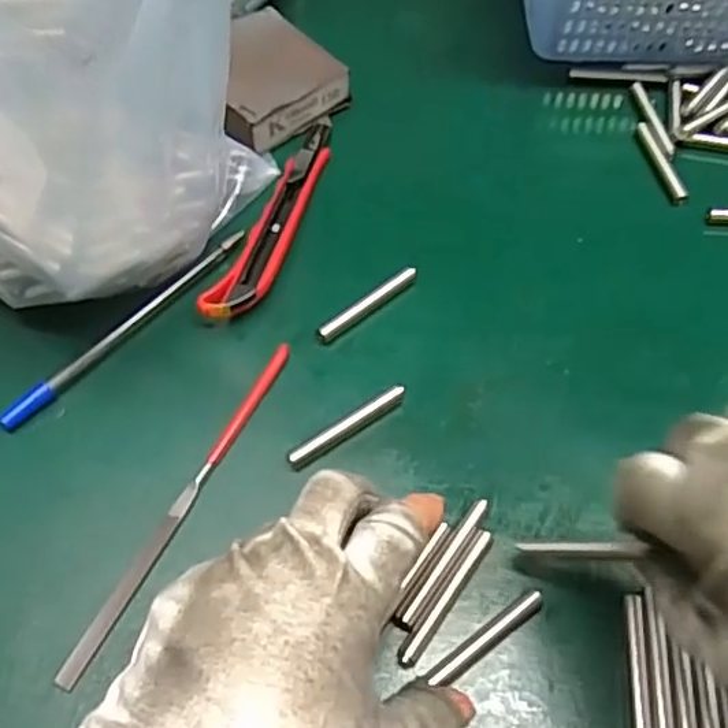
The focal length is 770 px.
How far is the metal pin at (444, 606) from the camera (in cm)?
28.8
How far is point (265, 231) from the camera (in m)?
0.383
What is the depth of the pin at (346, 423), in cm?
32.7
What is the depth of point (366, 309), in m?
0.361
